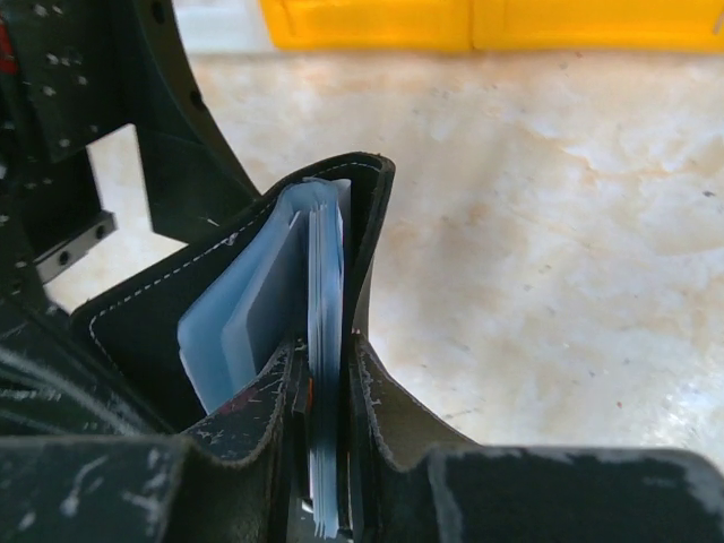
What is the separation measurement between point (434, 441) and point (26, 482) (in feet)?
0.182

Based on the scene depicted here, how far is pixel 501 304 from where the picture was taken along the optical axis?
27.7 cm

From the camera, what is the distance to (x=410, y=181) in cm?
29.7

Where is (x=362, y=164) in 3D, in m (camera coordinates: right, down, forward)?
(0.000, -0.033, 0.152)

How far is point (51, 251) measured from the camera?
17.8 centimetres

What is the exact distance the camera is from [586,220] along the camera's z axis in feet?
0.863

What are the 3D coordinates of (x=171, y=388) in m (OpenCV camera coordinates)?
(-0.052, 0.032, 0.131)

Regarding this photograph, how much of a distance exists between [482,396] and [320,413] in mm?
206

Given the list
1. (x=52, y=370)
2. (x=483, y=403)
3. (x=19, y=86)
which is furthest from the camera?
(x=483, y=403)

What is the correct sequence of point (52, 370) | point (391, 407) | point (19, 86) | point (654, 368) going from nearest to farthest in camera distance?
point (391, 407), point (52, 370), point (19, 86), point (654, 368)

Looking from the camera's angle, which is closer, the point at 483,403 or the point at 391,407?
the point at 391,407

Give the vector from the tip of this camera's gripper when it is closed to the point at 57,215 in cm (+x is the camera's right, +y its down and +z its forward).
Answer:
(-10.8, -4.3, 3.5)

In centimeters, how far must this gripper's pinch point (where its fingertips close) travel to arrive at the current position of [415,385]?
15.8

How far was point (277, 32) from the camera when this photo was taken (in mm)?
287

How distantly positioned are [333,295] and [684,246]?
0.211m

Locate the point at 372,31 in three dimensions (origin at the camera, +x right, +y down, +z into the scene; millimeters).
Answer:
(6, -133, 270)

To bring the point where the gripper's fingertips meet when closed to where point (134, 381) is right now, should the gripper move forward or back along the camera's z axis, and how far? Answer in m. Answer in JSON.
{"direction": "back", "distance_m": 0.020}

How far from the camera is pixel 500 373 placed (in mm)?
276

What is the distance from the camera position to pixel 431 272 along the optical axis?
0.292 meters

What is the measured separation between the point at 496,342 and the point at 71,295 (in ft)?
1.119

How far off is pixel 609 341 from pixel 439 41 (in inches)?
7.12

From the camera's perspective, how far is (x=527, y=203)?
27.3cm

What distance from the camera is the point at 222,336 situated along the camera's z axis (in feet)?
0.382

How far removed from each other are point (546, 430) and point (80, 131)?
26.0 centimetres

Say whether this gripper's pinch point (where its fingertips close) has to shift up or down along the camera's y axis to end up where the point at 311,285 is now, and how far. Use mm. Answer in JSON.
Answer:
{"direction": "up", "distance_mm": 18}

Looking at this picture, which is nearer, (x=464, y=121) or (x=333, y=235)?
(x=333, y=235)
